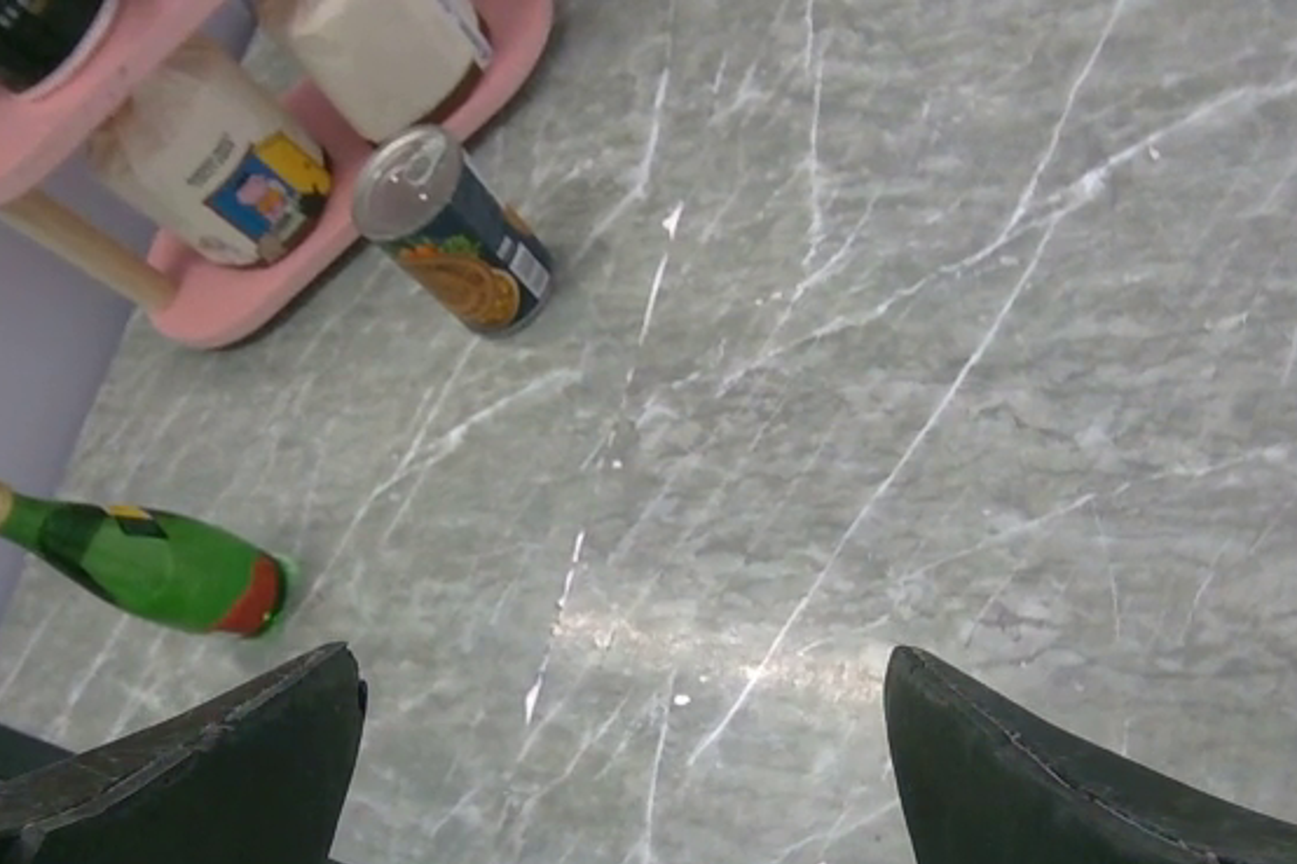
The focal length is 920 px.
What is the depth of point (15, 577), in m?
0.76
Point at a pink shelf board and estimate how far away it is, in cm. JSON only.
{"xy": [221, 305], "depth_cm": 68.2}
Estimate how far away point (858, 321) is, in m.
0.49
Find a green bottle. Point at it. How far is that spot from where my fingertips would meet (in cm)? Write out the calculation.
Where the fingertips would meet: pixel (619, 672), depth ≈ 14.9 cm
Green bottle: pixel (162, 567), depth ≈ 51.9 cm
Forward = object depth - fingertip depth = 51.9 - 14.9 = 37.0 cm
Right of the fingertips ≈ -27.3 cm
Down from the fingertips ≈ -1.3 cm
Total distance = √(forward² + right² + down²) = √(37.0² + (-27.3)² + (-1.3)²) = 46.0 cm
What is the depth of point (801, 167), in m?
0.54
